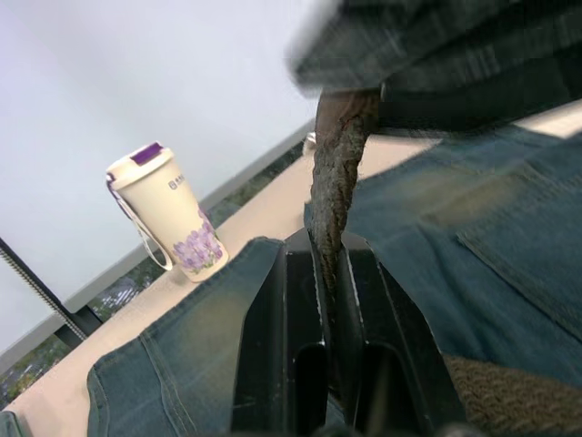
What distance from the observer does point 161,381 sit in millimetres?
326

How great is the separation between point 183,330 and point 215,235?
0.440ft

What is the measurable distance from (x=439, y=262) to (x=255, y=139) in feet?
1.975

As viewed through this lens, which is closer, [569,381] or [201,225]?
[569,381]

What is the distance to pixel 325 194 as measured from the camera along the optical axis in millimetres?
82

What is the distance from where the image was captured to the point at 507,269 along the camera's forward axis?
0.254 meters

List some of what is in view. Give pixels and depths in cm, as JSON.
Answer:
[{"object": "belt", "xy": [339, 172], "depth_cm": 7.9}]

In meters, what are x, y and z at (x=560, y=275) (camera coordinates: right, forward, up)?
(0.179, 0.232, -0.038)

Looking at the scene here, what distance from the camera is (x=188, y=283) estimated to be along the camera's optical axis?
1.514 ft

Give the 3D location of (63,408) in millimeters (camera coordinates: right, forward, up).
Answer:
(-236, 366, -198)

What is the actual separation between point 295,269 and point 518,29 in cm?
6.1

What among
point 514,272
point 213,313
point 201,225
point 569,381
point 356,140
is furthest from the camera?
point 201,225

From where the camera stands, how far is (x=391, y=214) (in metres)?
0.387

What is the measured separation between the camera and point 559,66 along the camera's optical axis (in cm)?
6.8

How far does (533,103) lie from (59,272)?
2.151 ft

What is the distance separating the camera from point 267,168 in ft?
2.727

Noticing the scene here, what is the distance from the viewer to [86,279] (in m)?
0.588

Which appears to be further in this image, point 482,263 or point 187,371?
point 187,371
